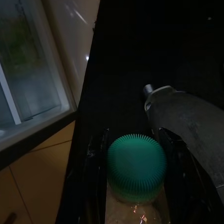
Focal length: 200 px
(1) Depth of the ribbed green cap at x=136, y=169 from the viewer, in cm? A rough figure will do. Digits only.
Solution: 9
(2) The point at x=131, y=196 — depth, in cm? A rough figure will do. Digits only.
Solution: 9
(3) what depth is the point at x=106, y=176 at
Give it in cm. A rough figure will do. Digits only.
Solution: 9
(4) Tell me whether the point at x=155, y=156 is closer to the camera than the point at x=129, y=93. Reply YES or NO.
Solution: YES.
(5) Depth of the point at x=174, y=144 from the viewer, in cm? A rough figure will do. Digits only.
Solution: 9
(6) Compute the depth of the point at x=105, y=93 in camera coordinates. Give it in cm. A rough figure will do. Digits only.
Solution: 64
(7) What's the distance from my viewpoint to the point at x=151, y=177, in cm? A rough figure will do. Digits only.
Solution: 9
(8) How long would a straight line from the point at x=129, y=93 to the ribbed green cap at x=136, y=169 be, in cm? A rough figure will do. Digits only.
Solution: 55
